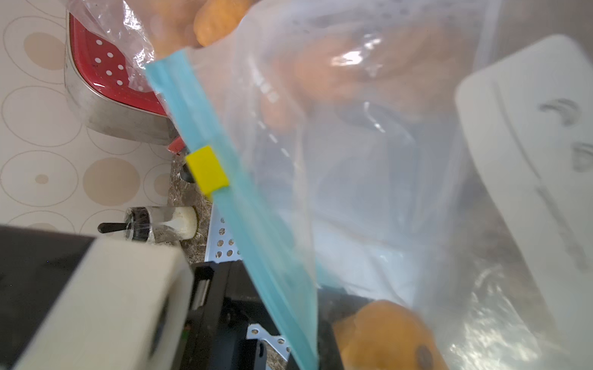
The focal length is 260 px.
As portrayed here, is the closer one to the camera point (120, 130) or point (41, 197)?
point (120, 130)

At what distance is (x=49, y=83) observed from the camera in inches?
20.40

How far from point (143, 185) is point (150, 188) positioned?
0.64 inches

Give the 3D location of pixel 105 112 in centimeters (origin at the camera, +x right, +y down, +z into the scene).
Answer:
(-28.6, -10.2, 40.7)

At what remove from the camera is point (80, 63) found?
35.5 centimetres

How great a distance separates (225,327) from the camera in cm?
12.7

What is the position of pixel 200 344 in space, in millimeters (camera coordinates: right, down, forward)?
(-44, 68, 118)

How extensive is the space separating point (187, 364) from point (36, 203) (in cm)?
62.2

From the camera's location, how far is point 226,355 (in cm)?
12.3

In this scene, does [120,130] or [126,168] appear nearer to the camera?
[120,130]

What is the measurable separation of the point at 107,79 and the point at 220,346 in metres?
0.383

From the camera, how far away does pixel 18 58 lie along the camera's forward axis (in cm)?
48.8

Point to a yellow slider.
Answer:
(207, 171)

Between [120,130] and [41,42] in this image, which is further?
[41,42]

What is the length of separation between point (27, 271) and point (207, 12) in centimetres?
34.0

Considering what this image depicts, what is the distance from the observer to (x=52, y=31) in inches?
20.04

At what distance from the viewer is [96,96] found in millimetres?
371

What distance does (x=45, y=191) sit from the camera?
0.540m
